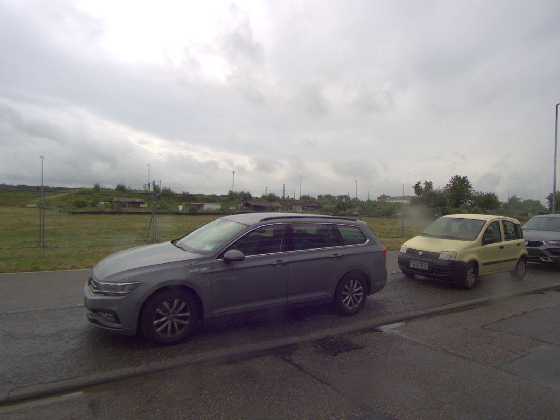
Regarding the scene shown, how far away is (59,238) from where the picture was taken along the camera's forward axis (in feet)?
40.3

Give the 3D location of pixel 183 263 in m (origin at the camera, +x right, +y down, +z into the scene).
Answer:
(-1.16, 0.61, 4.11)

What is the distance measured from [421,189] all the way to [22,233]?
249ft

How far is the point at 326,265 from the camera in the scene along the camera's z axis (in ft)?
16.7

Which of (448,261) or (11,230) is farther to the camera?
(11,230)

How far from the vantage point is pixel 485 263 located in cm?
774

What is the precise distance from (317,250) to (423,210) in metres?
75.0

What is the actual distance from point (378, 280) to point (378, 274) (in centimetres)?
10

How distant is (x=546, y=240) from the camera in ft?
33.3

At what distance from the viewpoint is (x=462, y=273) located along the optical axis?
7.24 metres

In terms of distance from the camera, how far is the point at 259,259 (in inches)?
180

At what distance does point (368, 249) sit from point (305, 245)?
1262 mm

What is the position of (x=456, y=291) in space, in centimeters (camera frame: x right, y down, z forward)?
(356, 158, 704)

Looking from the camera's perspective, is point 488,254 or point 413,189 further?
point 413,189

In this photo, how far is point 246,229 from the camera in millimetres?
4624

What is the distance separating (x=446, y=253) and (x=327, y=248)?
11.4 ft

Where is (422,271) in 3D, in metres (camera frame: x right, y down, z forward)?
(3.05, 1.25, 7.41)

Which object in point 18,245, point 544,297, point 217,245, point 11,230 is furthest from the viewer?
point 11,230

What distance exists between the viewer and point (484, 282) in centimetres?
795

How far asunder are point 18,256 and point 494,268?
11241 millimetres

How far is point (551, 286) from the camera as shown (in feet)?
26.9

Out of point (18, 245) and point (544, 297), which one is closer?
point (544, 297)

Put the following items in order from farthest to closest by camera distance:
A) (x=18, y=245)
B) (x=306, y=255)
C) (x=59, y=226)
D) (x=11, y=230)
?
1. (x=59, y=226)
2. (x=11, y=230)
3. (x=18, y=245)
4. (x=306, y=255)
